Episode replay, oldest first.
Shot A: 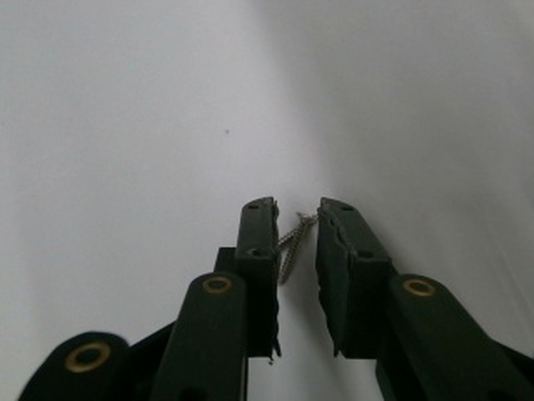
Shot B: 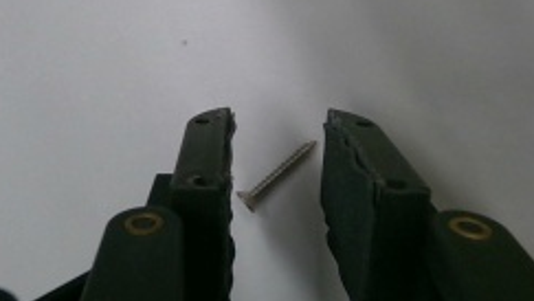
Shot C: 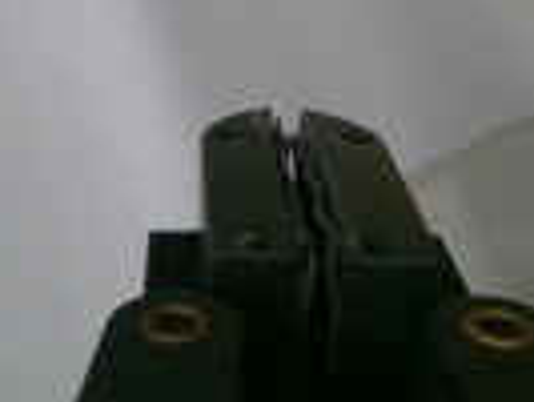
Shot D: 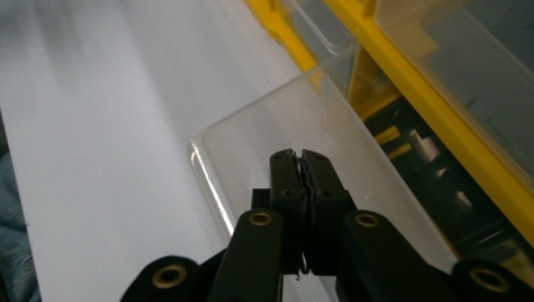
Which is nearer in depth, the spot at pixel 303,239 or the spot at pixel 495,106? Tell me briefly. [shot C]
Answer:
The spot at pixel 303,239.
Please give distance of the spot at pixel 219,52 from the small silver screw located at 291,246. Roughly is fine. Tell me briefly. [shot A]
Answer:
They're about 82 millimetres apart.
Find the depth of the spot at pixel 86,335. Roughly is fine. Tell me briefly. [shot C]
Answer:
The spot at pixel 86,335 sits about 229 millimetres away.
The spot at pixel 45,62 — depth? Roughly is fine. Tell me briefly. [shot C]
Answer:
Estimated at 243 millimetres.
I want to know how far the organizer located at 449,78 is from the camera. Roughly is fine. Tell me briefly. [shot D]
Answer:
Roughly 100 millimetres.
